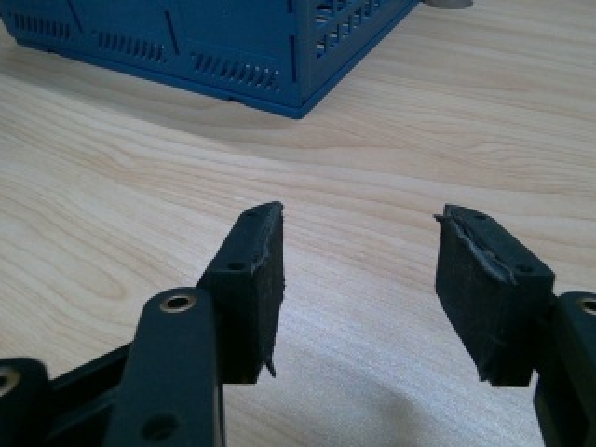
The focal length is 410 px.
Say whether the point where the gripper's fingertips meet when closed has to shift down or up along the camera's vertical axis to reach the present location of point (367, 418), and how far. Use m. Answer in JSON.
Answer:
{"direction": "down", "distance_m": 0.052}

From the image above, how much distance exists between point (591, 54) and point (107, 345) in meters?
0.35

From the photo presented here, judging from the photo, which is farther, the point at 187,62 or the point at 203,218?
the point at 187,62

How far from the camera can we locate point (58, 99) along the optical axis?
0.26m

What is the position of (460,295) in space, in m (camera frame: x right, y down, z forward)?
(0.036, 0.016, 0.086)

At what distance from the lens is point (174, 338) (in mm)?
63

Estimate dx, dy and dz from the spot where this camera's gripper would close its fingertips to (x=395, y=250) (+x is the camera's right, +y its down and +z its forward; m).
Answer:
(0.023, 0.005, 0.052)

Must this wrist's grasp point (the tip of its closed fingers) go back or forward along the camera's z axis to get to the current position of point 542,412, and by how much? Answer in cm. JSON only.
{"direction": "back", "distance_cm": 4.6}

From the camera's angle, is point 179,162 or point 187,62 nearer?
point 179,162

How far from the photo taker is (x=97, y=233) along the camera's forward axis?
0.18 metres

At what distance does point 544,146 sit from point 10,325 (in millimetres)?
253

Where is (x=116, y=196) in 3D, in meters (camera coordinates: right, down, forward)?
(-0.084, -0.013, 0.196)

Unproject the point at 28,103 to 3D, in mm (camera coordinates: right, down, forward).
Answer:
(-165, -74, 262)

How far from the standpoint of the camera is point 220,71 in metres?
0.24

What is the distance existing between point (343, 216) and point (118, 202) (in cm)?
10.4

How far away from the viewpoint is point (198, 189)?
7.75 inches

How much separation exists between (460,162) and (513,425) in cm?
12.6

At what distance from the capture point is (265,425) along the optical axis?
0.12m

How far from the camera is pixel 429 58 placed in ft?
0.93

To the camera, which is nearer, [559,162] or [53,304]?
[53,304]

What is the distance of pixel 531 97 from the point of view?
0.791ft

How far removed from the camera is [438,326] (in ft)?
0.46

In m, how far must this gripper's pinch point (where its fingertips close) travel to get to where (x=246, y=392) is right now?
0.06

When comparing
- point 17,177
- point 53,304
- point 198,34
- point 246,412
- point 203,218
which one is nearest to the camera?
point 246,412

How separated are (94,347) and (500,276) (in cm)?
13.1

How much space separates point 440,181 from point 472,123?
0.06 m

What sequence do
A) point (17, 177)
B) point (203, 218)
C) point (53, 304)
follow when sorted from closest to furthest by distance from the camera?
1. point (53, 304)
2. point (203, 218)
3. point (17, 177)
